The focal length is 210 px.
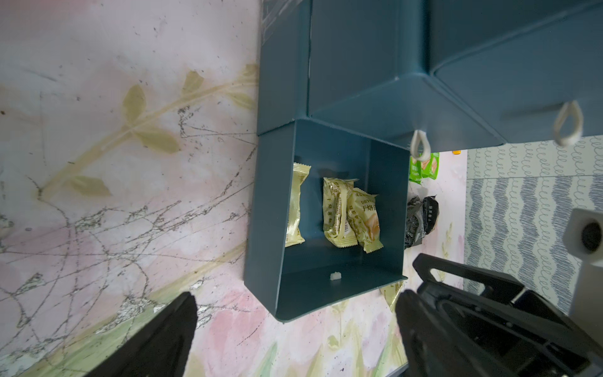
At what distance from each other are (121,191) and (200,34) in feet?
0.43

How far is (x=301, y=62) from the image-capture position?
0.486 feet

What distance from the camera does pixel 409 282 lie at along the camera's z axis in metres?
0.40

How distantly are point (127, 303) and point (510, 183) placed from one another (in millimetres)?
866

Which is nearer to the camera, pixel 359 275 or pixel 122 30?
pixel 122 30

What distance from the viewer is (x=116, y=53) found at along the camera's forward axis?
145 mm

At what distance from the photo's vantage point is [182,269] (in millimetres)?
168

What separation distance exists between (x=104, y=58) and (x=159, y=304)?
0.543 ft

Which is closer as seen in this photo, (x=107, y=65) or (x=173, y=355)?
(x=173, y=355)

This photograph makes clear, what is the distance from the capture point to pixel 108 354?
0.14 metres

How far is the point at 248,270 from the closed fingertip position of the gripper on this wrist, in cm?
10.6

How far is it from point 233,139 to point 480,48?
0.17 metres

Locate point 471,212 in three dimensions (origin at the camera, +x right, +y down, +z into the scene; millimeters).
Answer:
(551, 85, 668)

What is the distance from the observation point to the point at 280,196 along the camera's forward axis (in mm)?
162

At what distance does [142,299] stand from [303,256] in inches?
5.83

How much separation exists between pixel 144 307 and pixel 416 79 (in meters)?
0.21

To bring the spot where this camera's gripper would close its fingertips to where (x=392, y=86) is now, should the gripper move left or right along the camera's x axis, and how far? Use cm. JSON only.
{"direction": "right", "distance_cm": 4.3}

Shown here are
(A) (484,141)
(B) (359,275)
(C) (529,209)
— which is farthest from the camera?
(C) (529,209)

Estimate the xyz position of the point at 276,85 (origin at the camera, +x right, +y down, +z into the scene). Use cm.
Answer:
(-1.7, -7.5, 17.3)

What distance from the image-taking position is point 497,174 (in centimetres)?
63.1

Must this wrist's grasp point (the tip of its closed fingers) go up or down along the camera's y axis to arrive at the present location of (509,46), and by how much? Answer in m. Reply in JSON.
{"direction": "up", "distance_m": 0.092}

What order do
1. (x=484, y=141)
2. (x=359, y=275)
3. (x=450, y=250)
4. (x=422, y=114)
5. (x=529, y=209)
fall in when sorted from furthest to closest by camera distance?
1. (x=529, y=209)
2. (x=450, y=250)
3. (x=359, y=275)
4. (x=484, y=141)
5. (x=422, y=114)

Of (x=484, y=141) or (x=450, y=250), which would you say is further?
(x=450, y=250)

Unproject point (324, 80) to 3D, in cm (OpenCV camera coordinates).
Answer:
(1.6, -5.8, 12.8)

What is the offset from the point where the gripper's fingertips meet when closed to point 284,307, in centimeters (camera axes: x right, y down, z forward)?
(-1.0, 4.0, 6.9)

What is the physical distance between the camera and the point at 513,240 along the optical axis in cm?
58.4

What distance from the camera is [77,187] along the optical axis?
0.435ft
